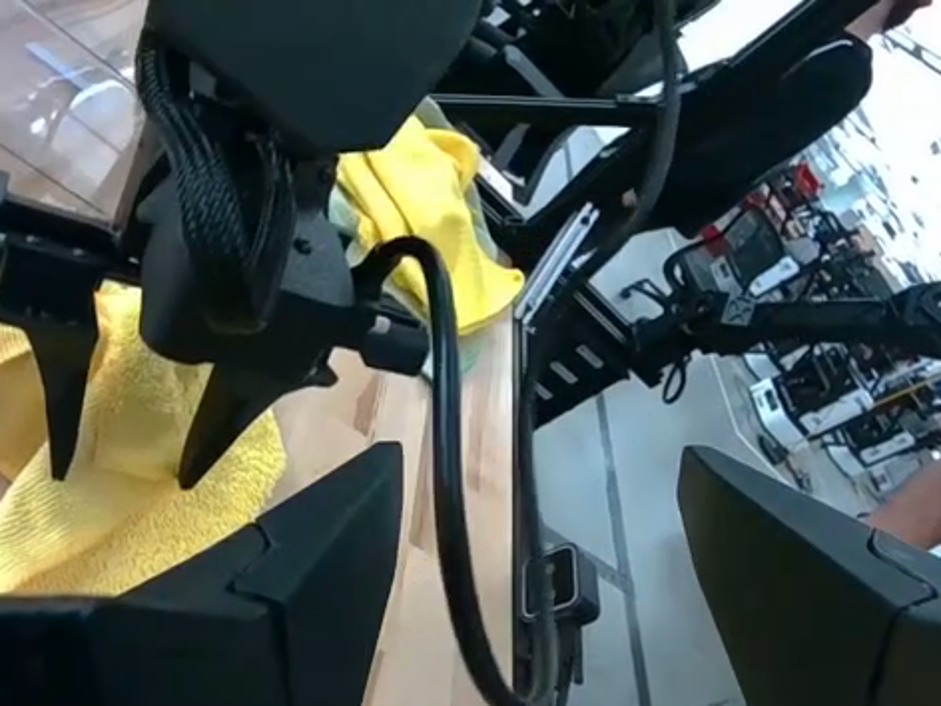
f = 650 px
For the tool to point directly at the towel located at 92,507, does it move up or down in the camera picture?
down
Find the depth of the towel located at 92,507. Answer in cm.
26.4
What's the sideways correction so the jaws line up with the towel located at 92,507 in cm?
left by 17.6
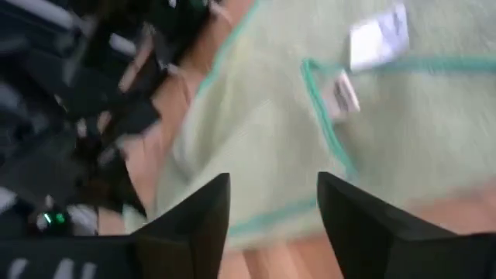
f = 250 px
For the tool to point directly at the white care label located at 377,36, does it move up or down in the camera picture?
up
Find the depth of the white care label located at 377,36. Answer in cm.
17.2
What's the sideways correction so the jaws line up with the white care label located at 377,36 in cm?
right by 7.6
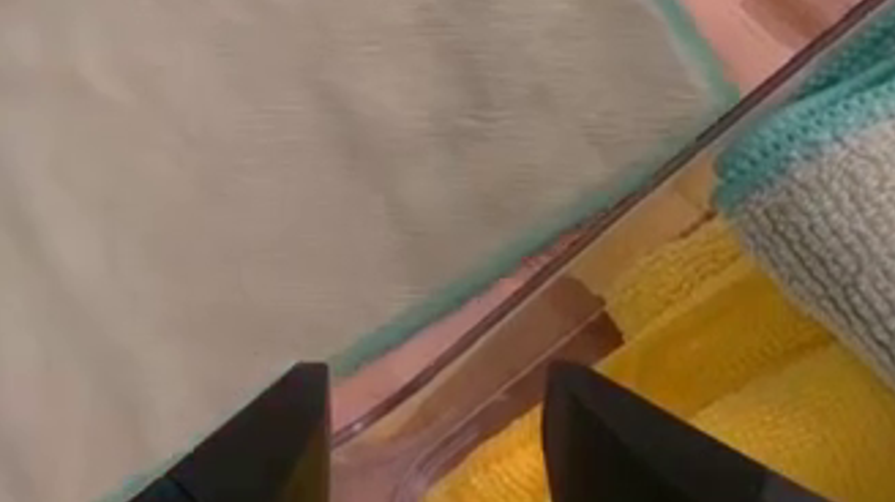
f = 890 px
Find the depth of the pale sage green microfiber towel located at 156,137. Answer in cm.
27.6
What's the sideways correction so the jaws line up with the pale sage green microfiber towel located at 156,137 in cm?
left by 7.4
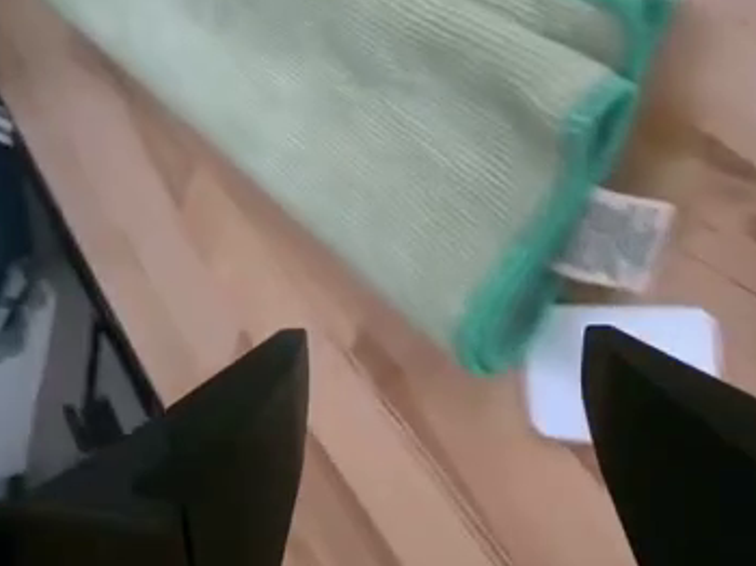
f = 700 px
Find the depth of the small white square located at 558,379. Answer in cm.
19.2
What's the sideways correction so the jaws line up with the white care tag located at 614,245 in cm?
right by 4.8
